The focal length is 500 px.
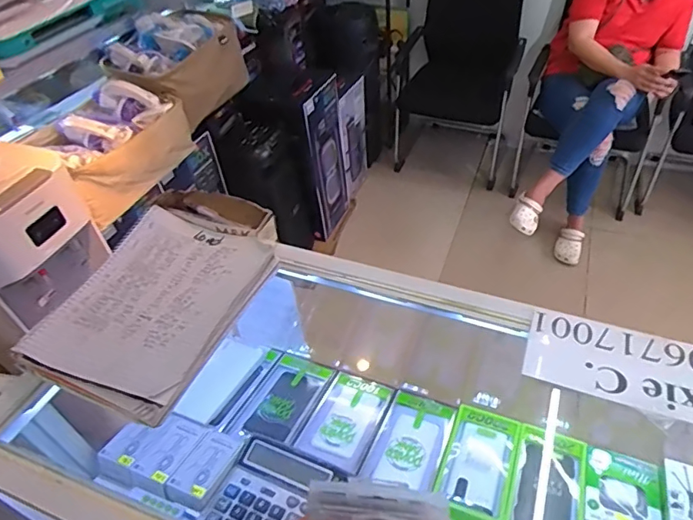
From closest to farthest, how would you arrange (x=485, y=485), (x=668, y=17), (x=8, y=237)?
(x=485, y=485)
(x=8, y=237)
(x=668, y=17)

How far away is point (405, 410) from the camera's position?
2.669ft

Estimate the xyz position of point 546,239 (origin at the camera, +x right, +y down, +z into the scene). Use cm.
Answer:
(89.3, -9.1, 216.1)

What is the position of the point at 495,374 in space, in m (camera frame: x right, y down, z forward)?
(0.256, 0.195, 0.835)

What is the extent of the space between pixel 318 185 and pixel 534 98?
3.415ft

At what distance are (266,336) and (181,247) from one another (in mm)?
305

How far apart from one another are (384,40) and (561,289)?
151.5cm

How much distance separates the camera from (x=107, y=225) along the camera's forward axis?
1455 millimetres

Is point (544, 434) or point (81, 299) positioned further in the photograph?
point (544, 434)

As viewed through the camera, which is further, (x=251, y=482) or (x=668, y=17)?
(x=668, y=17)

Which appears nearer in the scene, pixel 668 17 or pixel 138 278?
pixel 138 278

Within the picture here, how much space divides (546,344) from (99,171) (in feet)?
4.00

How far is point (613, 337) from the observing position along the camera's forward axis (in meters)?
0.56

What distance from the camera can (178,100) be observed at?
5.315 feet

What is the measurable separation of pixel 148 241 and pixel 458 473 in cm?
54.5

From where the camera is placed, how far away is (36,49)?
1.56 metres

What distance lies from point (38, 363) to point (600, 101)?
1.99 metres

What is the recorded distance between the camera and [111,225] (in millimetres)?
1463

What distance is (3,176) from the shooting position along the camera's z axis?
3.912ft

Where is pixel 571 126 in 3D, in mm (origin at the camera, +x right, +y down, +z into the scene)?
(896, -531, 1924)

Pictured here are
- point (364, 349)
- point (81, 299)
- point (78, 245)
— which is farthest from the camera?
point (78, 245)

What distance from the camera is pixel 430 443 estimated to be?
2.519 feet

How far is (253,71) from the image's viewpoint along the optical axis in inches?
82.09
